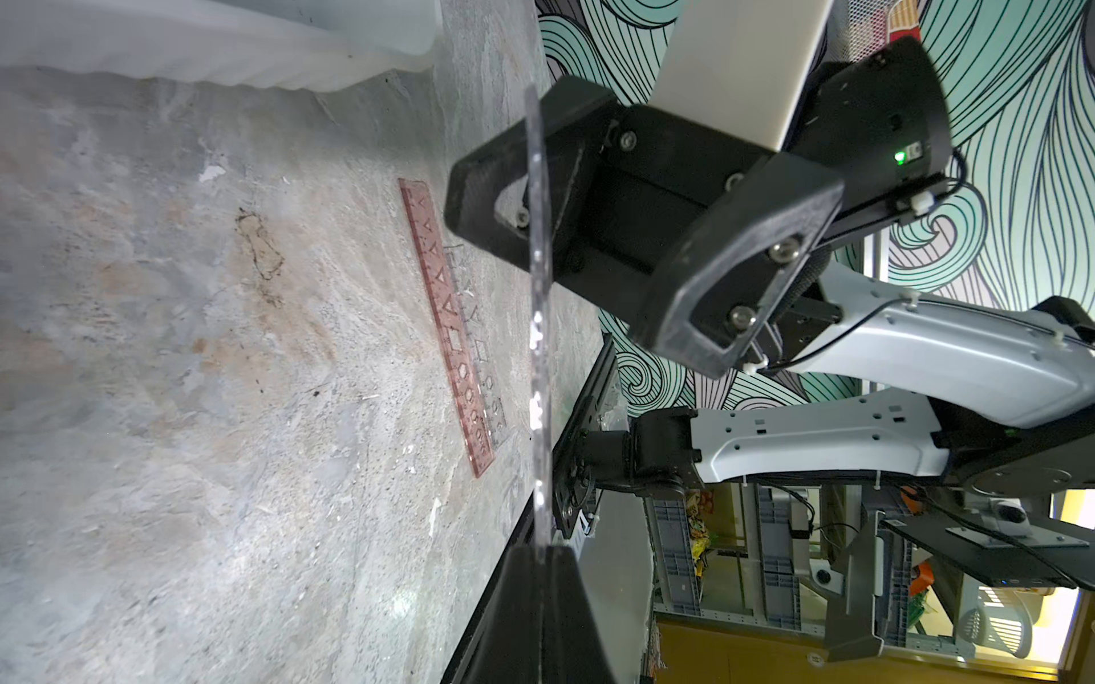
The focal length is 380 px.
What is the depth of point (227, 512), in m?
0.149
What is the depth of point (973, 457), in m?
0.309
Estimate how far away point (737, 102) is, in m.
0.136
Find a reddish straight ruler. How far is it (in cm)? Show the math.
Pixel: (416, 191)
Opposite edges: (413, 180), (486, 468)
Apparent size = √((486 − 413)² + (468 − 180)²) = 297 px
True size ≈ 21.1 cm
Distance from the camera = focal length × true size ÷ apparent size = 380 × 21.1 ÷ 297 = 27.0 cm
